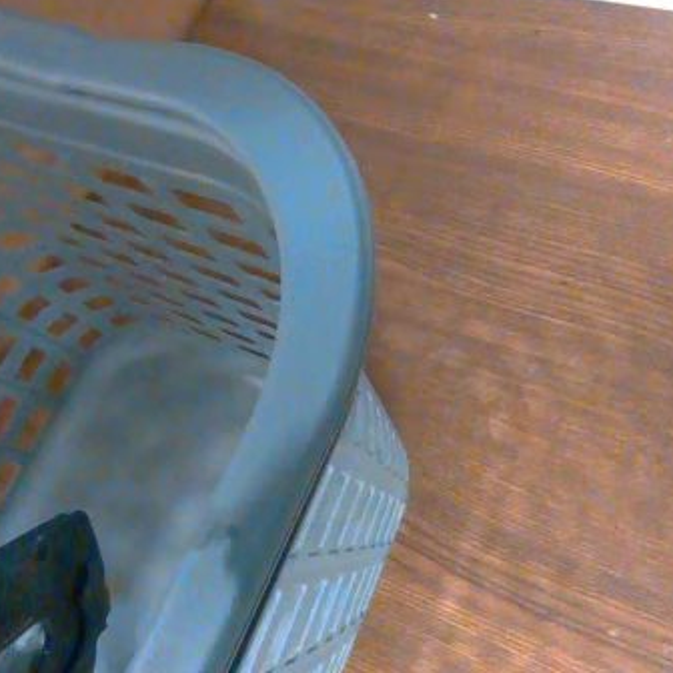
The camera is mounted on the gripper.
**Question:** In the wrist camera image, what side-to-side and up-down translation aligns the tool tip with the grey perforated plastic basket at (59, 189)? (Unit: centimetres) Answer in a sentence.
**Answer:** Centering the claw on the grey perforated plastic basket means moving it 13.9 centimeters to the left and 0.7 centimeters up.

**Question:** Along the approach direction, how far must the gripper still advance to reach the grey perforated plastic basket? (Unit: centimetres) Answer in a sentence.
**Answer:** The approach depth from the fingertips to the grey perforated plastic basket is about 17.0 centimeters.

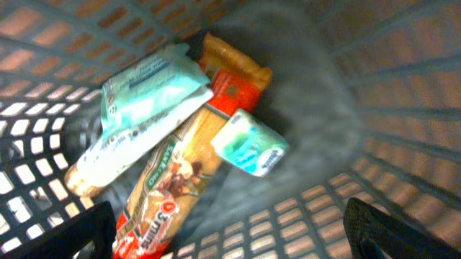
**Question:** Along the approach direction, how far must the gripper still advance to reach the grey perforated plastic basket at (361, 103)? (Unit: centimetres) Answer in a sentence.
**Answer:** The approach depth from the fingertips to the grey perforated plastic basket is about 17.6 centimeters.

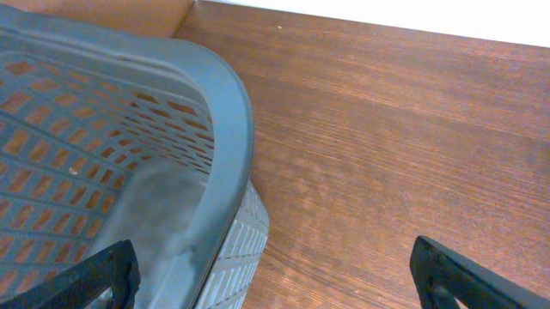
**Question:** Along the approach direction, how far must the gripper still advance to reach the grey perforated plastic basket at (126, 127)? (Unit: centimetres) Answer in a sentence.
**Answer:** The approach depth from the fingertips to the grey perforated plastic basket is about 22.8 centimeters.

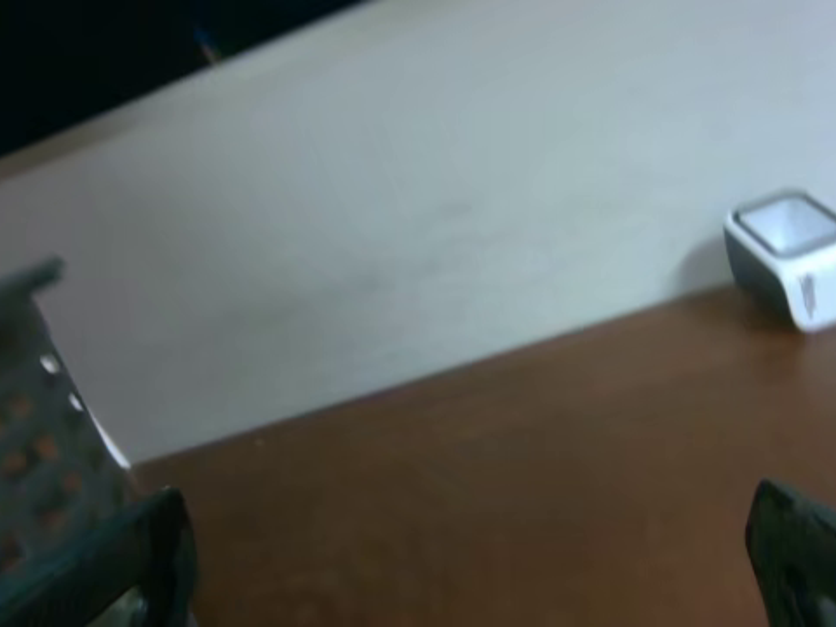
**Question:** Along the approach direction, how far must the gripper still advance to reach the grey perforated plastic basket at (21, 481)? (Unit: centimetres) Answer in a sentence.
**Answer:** The approach depth from the fingertips to the grey perforated plastic basket is about 10.3 centimeters.

